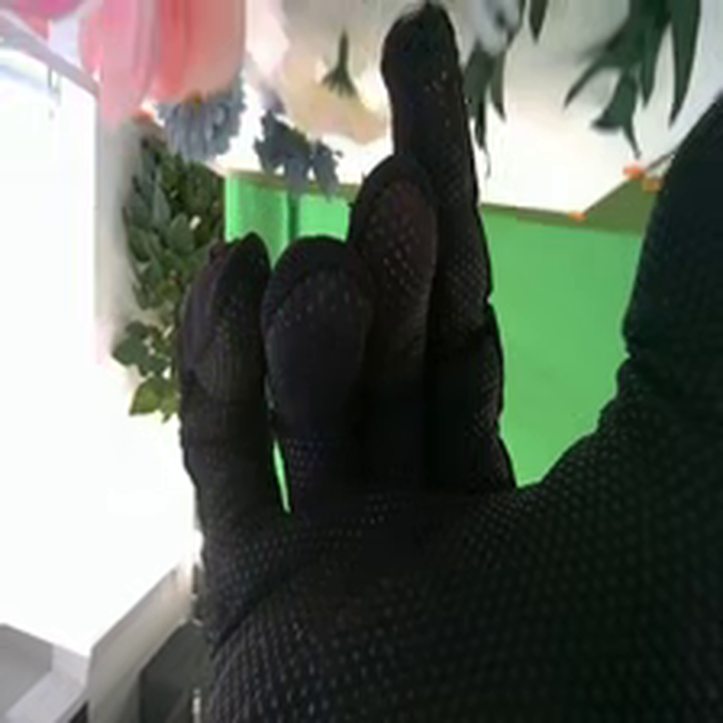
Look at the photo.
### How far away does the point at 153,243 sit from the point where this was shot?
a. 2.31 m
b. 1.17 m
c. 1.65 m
a. 2.31 m

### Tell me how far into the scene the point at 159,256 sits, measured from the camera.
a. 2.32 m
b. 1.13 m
a. 2.32 m

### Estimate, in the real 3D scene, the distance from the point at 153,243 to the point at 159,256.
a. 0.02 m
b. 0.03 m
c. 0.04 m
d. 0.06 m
d. 0.06 m

